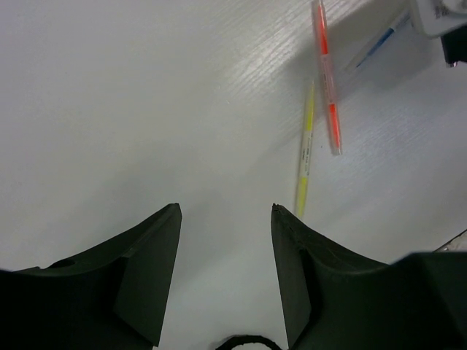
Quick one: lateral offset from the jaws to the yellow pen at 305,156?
Right 0.081 m.
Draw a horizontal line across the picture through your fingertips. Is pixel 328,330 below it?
Yes.
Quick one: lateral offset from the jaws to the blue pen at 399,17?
Right 0.169 m.
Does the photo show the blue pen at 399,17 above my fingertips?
Yes.
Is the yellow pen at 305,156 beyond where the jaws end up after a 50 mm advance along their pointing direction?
Yes.
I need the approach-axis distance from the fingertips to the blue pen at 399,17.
About 0.215 m.
